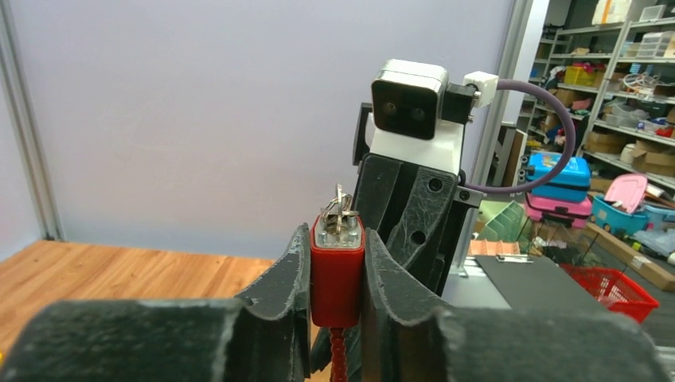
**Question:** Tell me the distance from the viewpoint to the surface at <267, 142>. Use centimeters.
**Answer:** About 77.2 centimeters

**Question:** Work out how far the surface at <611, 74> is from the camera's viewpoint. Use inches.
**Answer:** About 161.1 inches

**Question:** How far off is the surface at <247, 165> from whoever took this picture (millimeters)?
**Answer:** About 792 millimeters

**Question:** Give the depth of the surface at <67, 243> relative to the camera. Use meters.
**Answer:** About 0.800 meters

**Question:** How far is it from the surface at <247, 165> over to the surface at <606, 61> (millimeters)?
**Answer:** About 5252 millimeters

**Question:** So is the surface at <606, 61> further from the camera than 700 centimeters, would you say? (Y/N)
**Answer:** N

